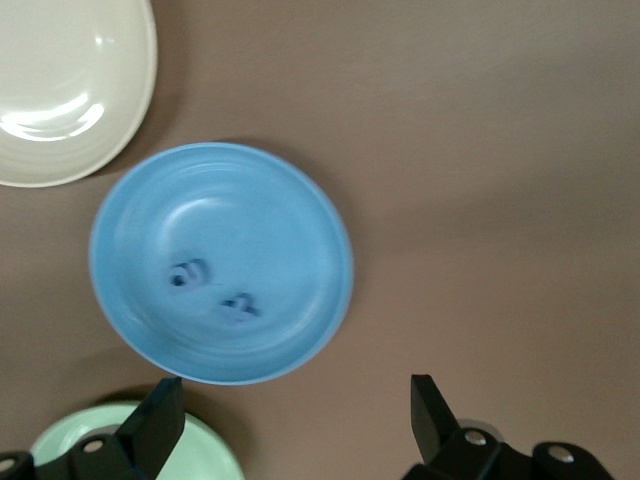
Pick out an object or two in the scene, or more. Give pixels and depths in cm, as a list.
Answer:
- blue plate (300, 200): 29.5 cm

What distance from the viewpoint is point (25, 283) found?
1.062 ft

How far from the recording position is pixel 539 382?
36.6 centimetres

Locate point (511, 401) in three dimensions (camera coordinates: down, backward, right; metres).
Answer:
(0.155, -0.371, 0.183)

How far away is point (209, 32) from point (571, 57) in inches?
10.38

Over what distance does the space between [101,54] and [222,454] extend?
0.347m

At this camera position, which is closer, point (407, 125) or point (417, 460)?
point (407, 125)

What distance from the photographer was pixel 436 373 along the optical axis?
36.0cm

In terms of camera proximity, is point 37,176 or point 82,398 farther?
point 82,398

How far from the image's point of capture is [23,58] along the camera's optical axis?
0.270m

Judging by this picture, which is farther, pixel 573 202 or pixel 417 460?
pixel 417 460

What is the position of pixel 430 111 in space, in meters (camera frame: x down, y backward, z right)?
(-0.098, -0.291, 0.082)

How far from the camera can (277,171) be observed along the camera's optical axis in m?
0.283

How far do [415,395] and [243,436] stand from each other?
295 millimetres

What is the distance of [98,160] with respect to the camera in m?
0.273

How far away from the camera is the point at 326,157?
0.299 m

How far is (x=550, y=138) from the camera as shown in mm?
299

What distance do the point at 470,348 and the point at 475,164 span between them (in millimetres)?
167
